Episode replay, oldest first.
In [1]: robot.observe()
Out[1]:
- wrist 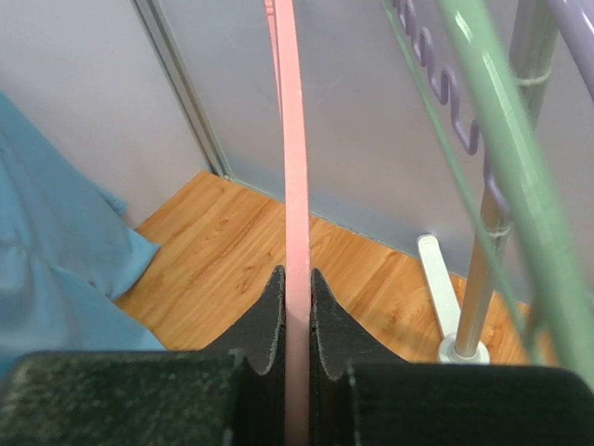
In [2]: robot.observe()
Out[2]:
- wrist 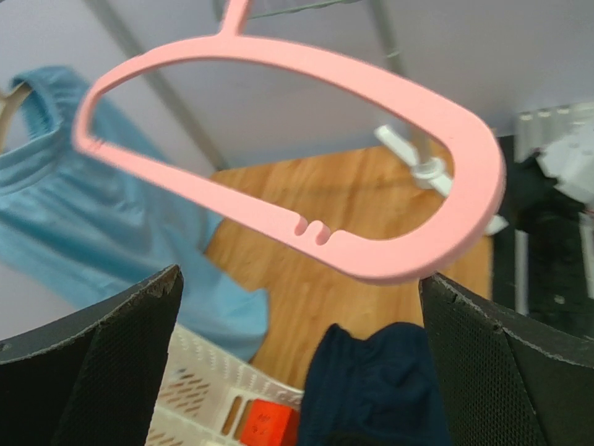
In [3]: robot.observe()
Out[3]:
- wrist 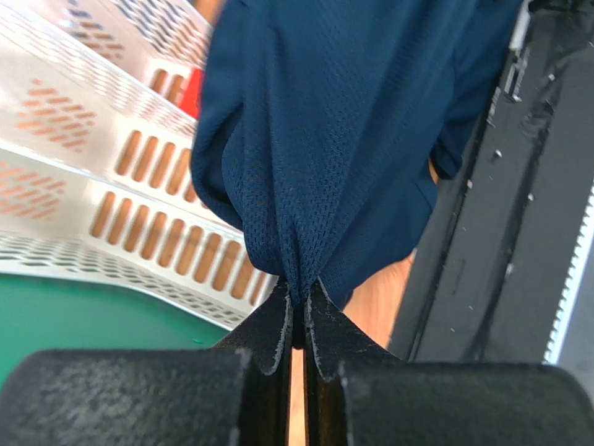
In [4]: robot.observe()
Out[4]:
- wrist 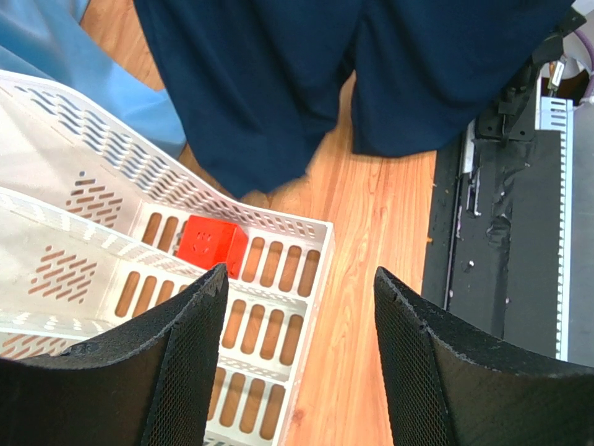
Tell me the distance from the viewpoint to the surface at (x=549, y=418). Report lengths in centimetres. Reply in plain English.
Roughly 4.8 cm.
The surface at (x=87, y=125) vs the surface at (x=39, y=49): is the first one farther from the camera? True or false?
False
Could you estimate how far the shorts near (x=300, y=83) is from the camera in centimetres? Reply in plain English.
Somewhere near 39.9 cm.
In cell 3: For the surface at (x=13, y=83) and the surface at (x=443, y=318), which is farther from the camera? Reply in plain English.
The surface at (x=443, y=318) is further away.
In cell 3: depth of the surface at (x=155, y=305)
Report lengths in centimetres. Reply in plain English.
Maybe 35.5 cm.
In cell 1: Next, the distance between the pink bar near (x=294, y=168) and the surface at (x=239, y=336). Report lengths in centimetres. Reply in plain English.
Somewhere around 5.3 cm.
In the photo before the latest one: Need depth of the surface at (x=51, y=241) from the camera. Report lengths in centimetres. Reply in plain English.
41.3 cm, roughly.
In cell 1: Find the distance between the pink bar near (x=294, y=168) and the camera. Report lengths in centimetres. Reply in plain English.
Around 11.8 cm.
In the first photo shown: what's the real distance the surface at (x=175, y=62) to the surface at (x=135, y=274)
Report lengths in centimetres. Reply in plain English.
It's about 36.3 cm.
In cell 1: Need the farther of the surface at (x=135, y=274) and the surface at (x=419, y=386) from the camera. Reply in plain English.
Looks like the surface at (x=135, y=274).
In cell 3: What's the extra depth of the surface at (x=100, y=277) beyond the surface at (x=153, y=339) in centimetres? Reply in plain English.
by 6.4 cm
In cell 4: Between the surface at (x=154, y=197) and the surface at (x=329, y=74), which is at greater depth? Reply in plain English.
That would be the surface at (x=154, y=197).
